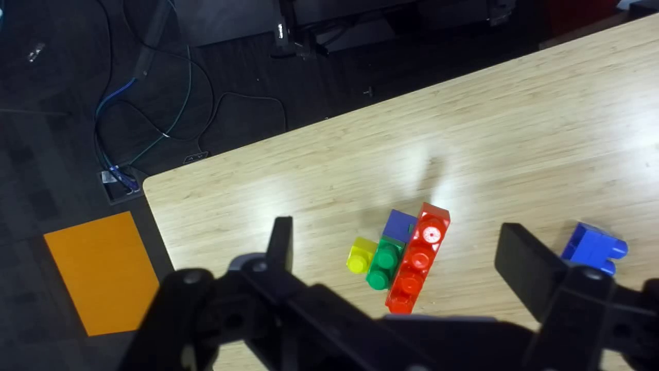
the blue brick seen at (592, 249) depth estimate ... 50.1 cm
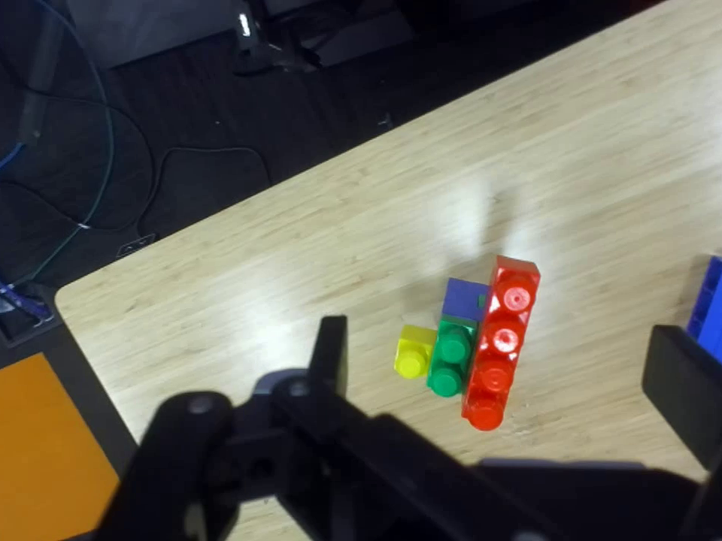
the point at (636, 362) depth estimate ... 56.0 cm
